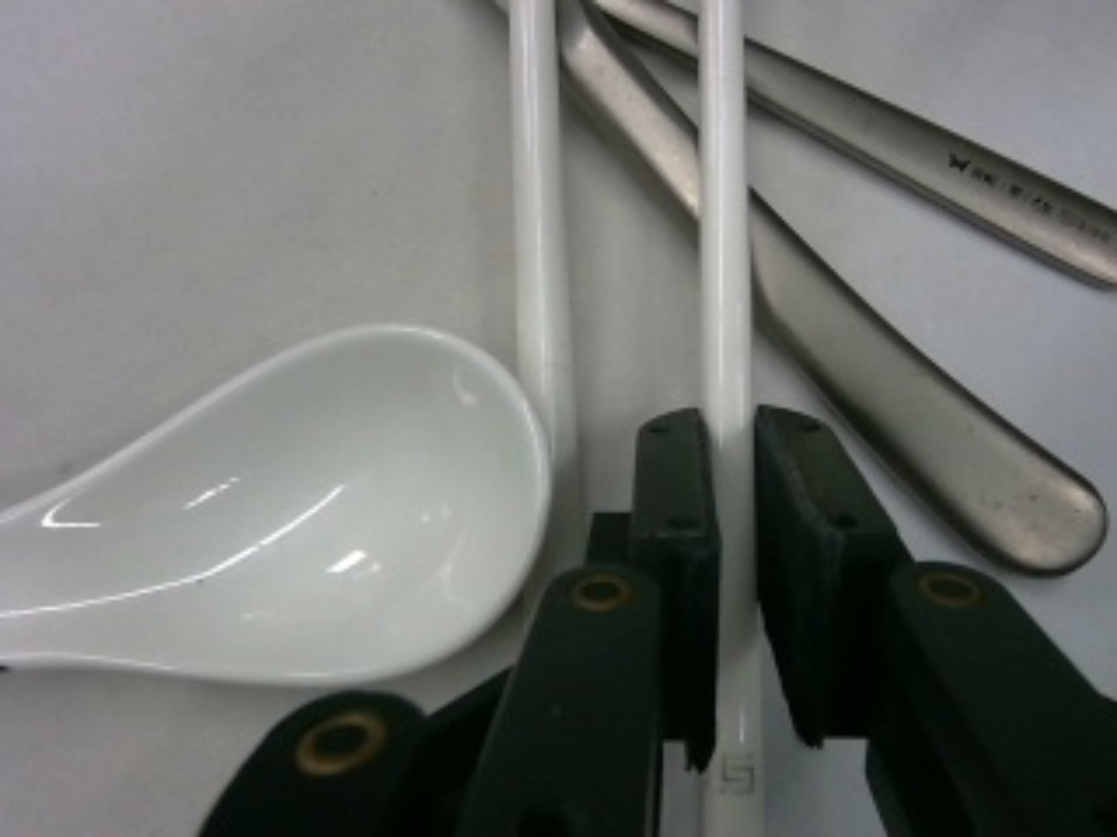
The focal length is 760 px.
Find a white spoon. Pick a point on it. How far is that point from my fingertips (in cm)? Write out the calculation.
Where the fingertips would meet: pixel (730, 469), depth ≈ 11.4 cm
White spoon: pixel (294, 549), depth ≈ 8.4 cm
Ahead = object depth − fingertip depth = 8.4 − 11.4 = -3.0 cm
Right of the fingertips ≈ -5.1 cm
Down from the fingertips ≈ 0.7 cm
Distance = √(ahead² + right² + down²) = √((-3.0)² + (-5.1)² + 0.7²) = 6.0 cm
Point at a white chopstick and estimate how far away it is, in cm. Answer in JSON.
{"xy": [734, 772], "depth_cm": 8.6}
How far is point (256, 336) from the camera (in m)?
0.109
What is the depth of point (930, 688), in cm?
5.8
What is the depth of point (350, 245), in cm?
11.3
